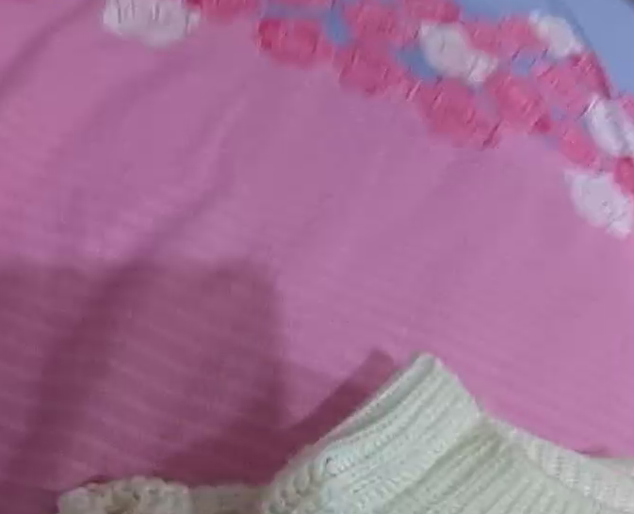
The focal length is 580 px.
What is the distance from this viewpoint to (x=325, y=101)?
206 millimetres

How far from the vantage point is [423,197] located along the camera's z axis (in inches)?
7.73

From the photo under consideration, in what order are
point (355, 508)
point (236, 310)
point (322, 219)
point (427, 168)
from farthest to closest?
point (427, 168) → point (322, 219) → point (236, 310) → point (355, 508)

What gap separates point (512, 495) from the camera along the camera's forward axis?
0.146 metres

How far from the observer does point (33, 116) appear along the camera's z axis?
0.554 ft

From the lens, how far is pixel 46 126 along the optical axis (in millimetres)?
168

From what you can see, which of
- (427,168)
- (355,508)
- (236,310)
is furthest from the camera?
(427,168)

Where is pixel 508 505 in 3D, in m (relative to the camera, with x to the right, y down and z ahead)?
(0.054, 0.066, 0.143)

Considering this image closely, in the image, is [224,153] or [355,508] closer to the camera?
[355,508]

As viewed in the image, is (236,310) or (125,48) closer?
(236,310)

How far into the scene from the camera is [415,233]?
0.615ft

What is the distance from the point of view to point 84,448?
0.126 m

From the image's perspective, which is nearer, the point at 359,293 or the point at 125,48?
the point at 359,293

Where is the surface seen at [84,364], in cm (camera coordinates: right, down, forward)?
(-5.9, 2.6, 13.6)

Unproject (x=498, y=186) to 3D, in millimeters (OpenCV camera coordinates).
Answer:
(68, -28, 211)

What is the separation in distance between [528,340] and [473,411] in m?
0.040

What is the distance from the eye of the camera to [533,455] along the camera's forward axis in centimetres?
15.6

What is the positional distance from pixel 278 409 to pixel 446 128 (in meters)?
0.129

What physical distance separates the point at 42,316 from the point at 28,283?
0.035 feet

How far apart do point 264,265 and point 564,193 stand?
5.21 inches

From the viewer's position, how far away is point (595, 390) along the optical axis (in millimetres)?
181

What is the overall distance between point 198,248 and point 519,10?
0.770 feet

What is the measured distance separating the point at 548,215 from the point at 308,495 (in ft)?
0.487
